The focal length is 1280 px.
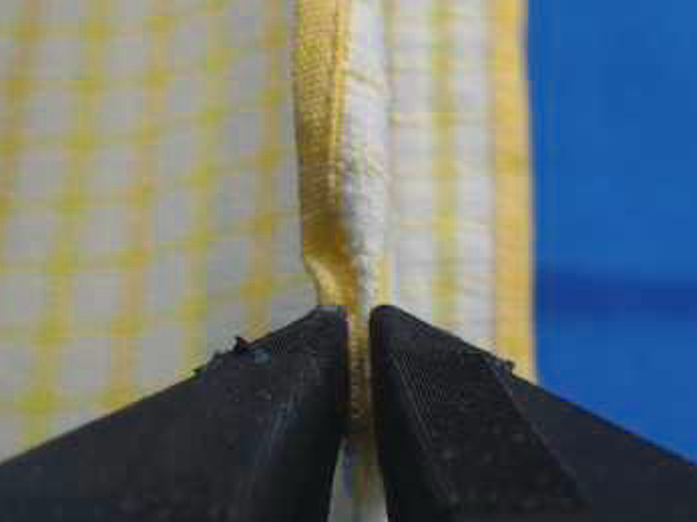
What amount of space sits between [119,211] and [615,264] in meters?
0.102

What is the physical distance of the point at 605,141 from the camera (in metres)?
0.279

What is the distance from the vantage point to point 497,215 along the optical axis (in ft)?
0.857

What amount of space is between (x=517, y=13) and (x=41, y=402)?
13.5cm

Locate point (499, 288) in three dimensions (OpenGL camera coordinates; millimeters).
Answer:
(30, -5, -254)

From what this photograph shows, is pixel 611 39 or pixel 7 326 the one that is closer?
pixel 7 326

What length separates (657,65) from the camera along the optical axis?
0.290 metres

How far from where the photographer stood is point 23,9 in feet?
0.848

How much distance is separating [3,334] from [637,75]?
0.150m

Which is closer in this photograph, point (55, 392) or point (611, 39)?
point (55, 392)

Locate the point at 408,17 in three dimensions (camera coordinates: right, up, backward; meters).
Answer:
(0.013, 0.052, -0.277)

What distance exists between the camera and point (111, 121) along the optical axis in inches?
9.95

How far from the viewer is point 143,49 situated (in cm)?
26.1

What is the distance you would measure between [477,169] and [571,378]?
4.7 centimetres

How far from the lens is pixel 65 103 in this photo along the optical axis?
0.827 feet

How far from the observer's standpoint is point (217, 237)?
246mm

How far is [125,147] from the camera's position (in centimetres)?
25.1

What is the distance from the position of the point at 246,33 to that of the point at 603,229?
8.5 centimetres

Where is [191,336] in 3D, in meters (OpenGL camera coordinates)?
(-0.029, -0.014, -0.236)
